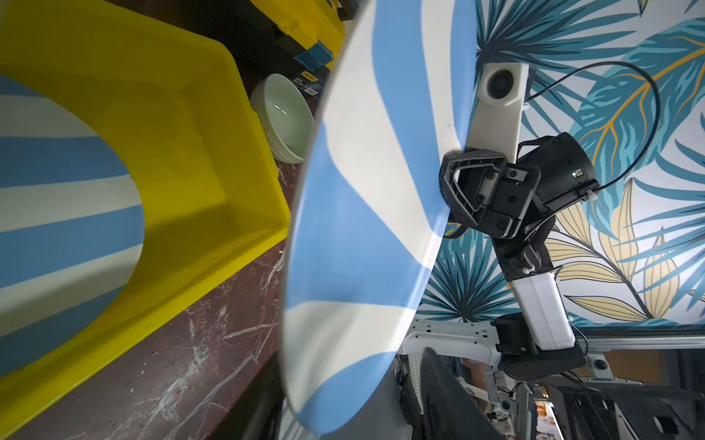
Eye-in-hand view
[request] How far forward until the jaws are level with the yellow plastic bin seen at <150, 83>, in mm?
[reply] 288
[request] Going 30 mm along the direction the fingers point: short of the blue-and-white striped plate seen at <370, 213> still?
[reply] no
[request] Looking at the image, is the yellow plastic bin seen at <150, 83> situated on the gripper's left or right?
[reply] left
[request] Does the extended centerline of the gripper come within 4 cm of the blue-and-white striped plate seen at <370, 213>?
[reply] no
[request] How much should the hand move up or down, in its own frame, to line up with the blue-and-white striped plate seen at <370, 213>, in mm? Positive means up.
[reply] 50
